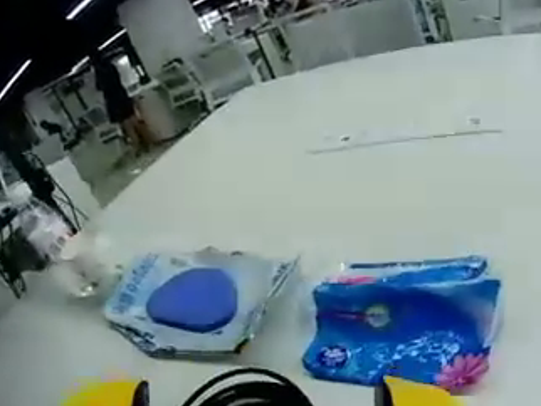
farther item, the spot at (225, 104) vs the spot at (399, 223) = spot at (225, 104)
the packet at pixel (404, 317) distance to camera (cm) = 22
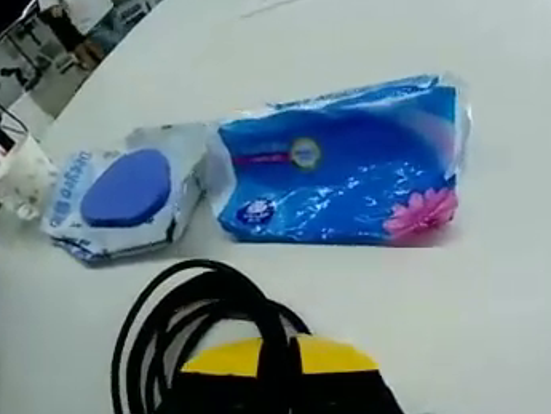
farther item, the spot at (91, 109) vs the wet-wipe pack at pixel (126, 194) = spot at (91, 109)
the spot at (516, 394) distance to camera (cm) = 9
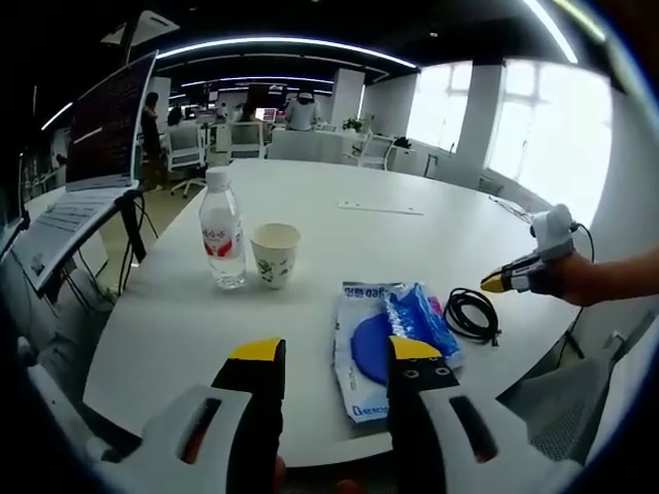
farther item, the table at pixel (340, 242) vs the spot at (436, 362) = table at pixel (340, 242)
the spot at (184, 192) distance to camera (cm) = 241
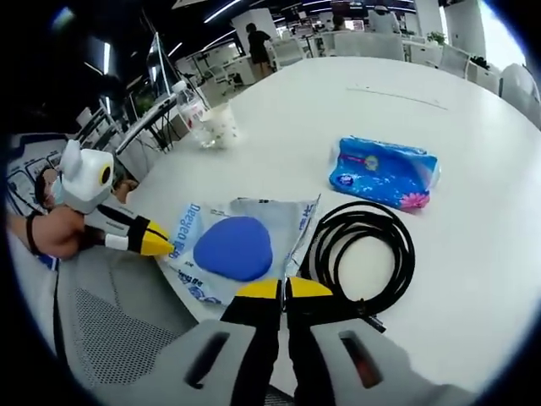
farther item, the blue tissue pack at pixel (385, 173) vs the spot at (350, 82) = spot at (350, 82)
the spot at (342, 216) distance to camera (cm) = 17
